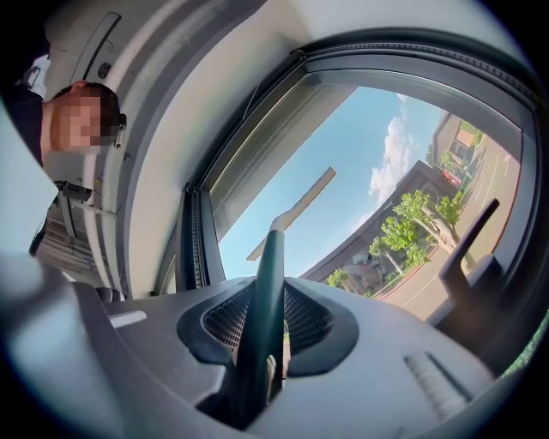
Guess how far pixel (204,283) is from the lens.
285 mm.
Guess how far pixel (197,279) is from the lens.
288 mm.
Guess how far pixel (189,128) is from the lens.
449 mm.
Guess how far pixel (165,178) is from the lens.
538 mm.
Guess how far pixel (191,222) is from the lens.
425 mm.
Guess how far pixel (269,258) is from the lens.
118 mm.
